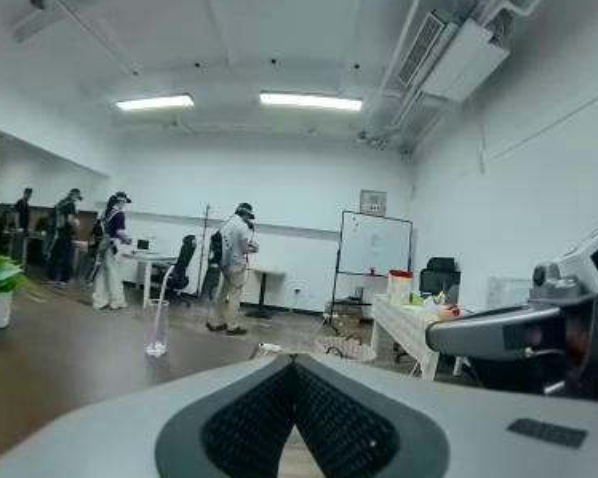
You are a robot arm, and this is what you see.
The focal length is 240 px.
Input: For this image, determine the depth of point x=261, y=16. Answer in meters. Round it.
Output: roughly 2.03 m
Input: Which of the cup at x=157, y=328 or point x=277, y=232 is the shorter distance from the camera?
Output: the cup at x=157, y=328
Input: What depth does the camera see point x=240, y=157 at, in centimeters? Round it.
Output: roughly 406 cm
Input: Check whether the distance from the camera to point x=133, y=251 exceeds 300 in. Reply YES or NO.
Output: NO
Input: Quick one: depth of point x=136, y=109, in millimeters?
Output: roughly 3633 mm
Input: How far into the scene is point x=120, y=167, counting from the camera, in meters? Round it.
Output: roughly 4.02 m
